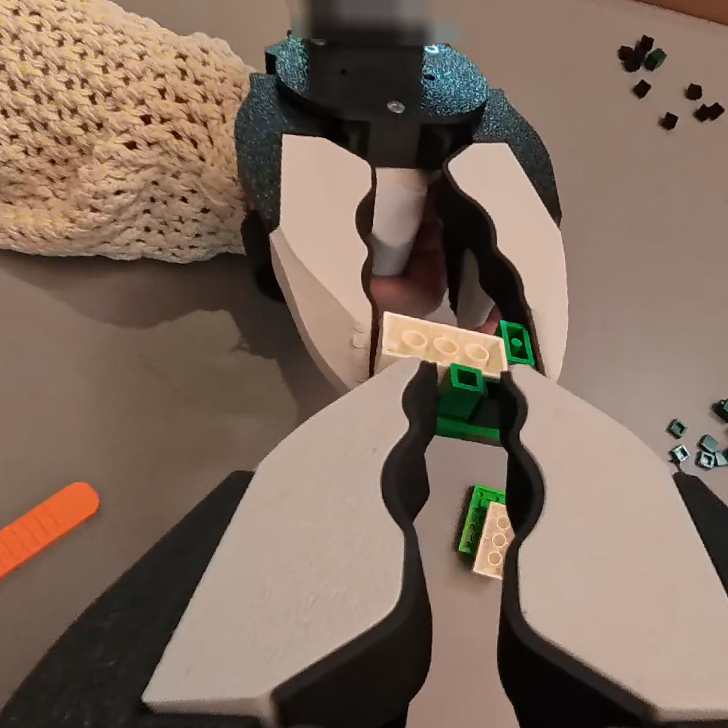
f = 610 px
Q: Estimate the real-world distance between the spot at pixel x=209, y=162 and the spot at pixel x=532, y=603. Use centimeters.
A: Best guess: 24.0 centimeters.
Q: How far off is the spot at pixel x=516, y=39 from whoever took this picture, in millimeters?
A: Roughly 383 millimeters.
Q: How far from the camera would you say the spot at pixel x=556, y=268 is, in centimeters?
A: The spot at pixel x=556, y=268 sits about 17.3 centimeters away.
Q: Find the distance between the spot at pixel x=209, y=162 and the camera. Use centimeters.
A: Depth: 26.7 centimeters.
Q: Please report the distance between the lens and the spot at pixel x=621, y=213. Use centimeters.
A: 34.2 centimeters from the camera.
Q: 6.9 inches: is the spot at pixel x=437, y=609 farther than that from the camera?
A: Yes
